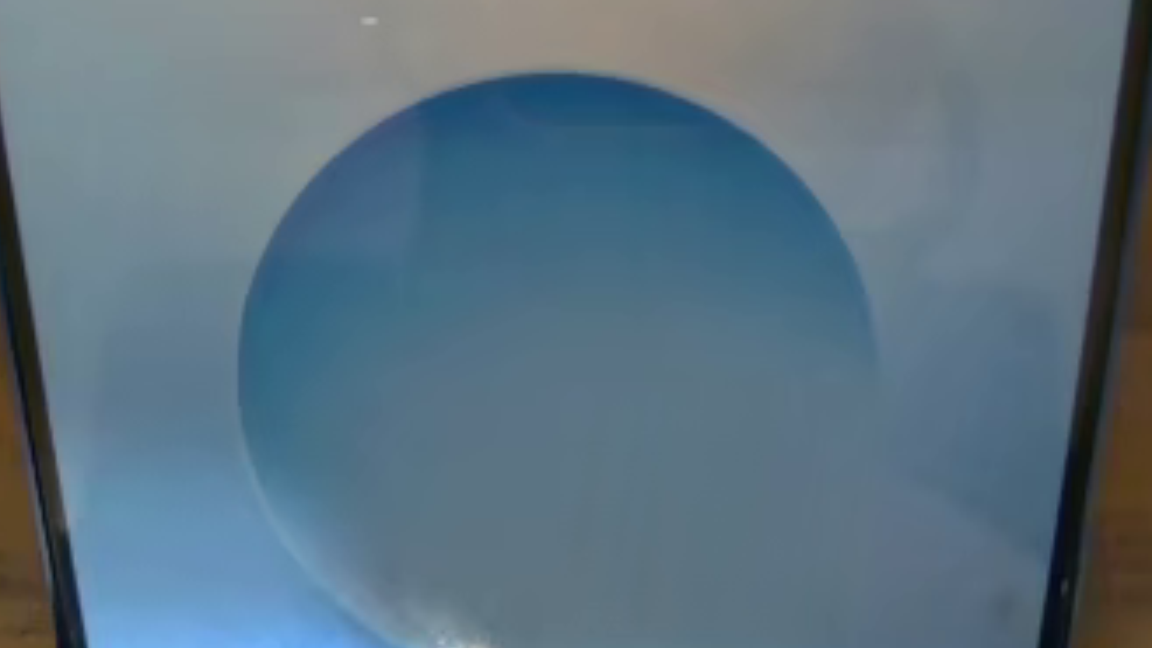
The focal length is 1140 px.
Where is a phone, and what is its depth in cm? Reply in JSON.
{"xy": [554, 68], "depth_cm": 7.4}
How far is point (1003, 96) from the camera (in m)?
0.08
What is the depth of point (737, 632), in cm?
8.6
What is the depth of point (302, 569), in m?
0.08
